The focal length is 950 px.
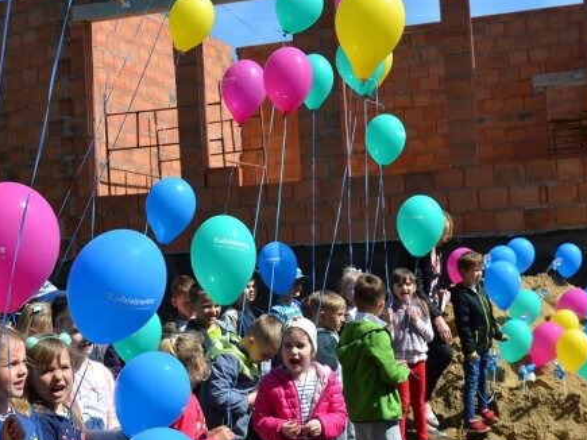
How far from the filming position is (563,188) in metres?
10.6

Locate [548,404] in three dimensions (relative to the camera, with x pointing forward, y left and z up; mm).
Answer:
(8176, -2145, -1549)

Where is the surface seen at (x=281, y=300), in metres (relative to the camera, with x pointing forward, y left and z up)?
(9.51, 0.12, -0.80)

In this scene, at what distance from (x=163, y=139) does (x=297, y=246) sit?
14.5ft

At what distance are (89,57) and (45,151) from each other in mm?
1434

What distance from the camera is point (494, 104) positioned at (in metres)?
15.5

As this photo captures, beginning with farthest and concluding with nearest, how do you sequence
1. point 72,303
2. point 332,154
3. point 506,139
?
1. point 506,139
2. point 332,154
3. point 72,303

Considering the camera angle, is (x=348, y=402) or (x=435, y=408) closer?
(x=348, y=402)

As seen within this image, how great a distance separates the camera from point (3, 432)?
267 cm

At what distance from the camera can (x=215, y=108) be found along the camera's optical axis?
1614cm

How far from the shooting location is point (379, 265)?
36.3 feet

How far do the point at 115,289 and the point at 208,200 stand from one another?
850 centimetres

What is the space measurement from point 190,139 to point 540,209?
438 centimetres

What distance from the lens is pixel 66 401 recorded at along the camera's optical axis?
11.2 ft

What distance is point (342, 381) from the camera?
212 inches

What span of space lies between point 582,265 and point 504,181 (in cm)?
123

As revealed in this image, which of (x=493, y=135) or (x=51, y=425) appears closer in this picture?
(x=51, y=425)

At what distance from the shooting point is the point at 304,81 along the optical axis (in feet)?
20.9

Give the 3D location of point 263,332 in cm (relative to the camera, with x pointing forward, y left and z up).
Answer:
(484, 15, -57)

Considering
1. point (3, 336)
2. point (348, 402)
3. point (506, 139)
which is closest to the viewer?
point (3, 336)

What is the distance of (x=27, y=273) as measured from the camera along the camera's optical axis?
3127 millimetres

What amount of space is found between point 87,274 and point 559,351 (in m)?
5.00

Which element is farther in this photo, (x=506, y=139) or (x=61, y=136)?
(x=506, y=139)
